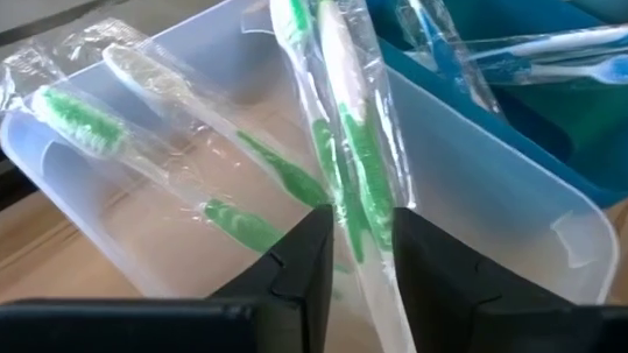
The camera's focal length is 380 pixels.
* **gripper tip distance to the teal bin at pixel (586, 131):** 0.21 m
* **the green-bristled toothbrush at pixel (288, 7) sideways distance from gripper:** 0.03 m left
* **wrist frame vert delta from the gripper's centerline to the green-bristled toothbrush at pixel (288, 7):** 0.06 m up
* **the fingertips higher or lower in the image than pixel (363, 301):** higher
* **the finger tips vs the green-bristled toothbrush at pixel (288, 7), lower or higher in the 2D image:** lower
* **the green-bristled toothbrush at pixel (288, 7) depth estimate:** 0.16 m
